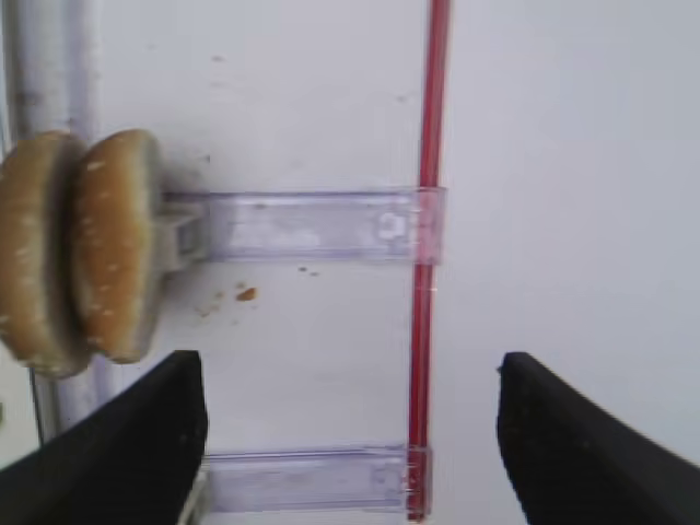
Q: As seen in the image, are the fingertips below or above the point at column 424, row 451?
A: above
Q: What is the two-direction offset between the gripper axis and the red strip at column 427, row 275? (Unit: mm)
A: 38 to the right, 38 down
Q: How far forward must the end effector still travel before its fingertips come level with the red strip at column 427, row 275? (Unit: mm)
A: 145
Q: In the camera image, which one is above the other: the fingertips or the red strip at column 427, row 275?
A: the red strip at column 427, row 275
